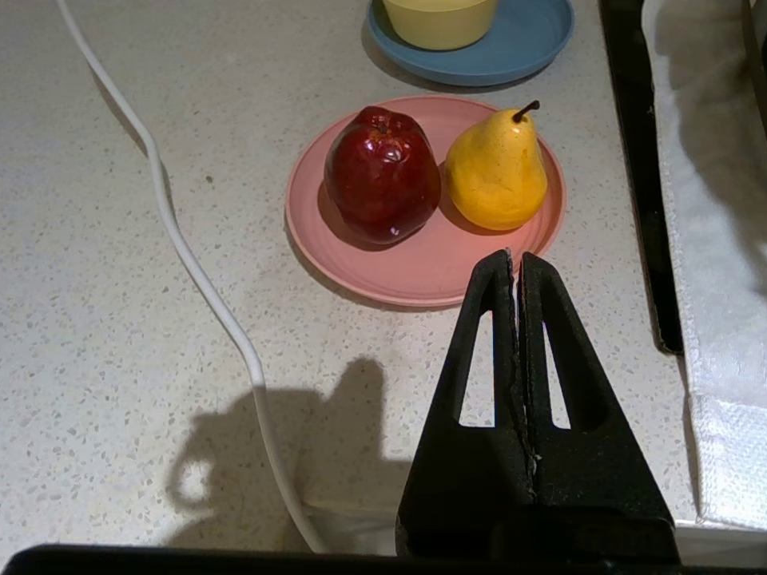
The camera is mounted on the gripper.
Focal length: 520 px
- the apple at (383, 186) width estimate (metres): 0.07
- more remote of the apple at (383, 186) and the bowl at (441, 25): bowl
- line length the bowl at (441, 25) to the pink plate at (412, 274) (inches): 10
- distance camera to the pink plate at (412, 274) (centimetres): 36
